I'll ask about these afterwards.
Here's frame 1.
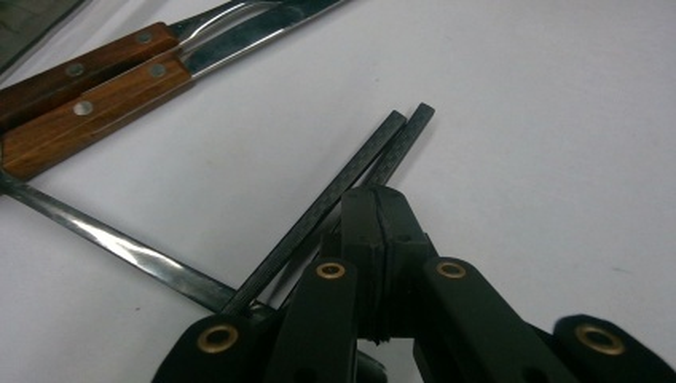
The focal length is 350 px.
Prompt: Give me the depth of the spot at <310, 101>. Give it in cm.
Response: Depth: 13.5 cm.

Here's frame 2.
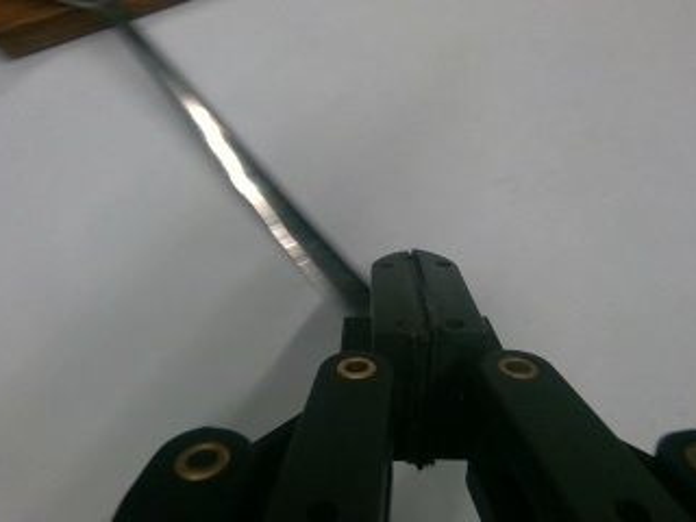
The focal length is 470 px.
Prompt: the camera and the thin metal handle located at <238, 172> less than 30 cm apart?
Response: yes

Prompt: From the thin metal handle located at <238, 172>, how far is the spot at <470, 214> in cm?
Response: It comes to 6.3 cm.

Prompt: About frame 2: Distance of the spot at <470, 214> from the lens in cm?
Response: Estimated at 12.5 cm.

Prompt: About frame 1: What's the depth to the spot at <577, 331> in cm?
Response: 5.5 cm, roughly.

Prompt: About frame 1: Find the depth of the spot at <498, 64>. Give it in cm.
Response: That's 14.6 cm.

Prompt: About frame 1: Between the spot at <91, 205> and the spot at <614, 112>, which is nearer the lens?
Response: The spot at <91, 205> is in front.

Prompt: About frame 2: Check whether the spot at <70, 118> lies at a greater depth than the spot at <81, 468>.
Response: yes

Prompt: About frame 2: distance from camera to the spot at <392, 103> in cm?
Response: 13.7 cm from the camera.

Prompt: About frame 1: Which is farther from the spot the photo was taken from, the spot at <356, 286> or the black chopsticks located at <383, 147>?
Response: That's the black chopsticks located at <383, 147>.

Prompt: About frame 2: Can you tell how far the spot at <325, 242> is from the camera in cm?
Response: 12.2 cm.

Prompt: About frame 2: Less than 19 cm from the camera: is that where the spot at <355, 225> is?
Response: yes

